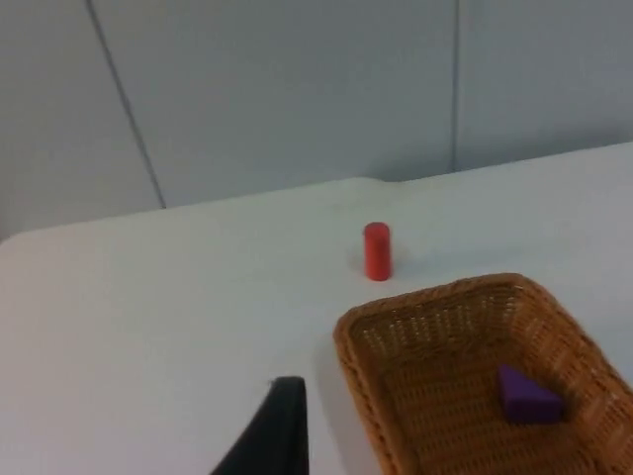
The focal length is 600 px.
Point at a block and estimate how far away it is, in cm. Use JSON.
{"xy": [529, 397], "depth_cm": 48.6}
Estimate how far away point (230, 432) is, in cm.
52.6
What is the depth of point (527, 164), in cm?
83.8
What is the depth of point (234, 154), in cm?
80.5
